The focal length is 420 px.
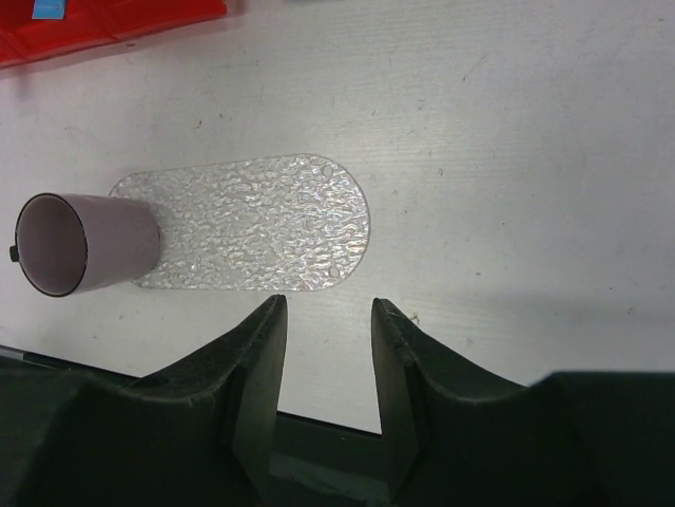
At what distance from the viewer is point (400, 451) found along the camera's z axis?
0.279 feet

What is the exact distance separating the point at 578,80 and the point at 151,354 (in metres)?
0.45

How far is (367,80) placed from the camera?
324 millimetres

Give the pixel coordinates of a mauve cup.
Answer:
[84,245]

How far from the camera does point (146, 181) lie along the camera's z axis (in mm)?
415

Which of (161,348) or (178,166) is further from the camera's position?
(161,348)

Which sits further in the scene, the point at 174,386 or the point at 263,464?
the point at 263,464

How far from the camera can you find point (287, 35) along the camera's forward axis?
13.50 inches

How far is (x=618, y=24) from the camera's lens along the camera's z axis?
0.26 metres

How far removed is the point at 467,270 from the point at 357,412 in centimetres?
15.7

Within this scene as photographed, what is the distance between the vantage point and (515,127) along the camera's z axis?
29.0cm

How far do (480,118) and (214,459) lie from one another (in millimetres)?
295

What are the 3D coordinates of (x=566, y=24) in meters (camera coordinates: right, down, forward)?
(0.153, -0.150, 0.271)

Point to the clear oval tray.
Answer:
(253,222)

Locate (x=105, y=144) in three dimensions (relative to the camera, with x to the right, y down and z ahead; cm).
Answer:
(-23.9, -11.2, 42.8)

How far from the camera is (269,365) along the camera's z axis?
0.356 ft

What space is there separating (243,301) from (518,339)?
0.24 m

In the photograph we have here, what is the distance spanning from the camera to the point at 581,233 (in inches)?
11.15

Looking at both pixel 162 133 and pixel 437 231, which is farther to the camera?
pixel 162 133
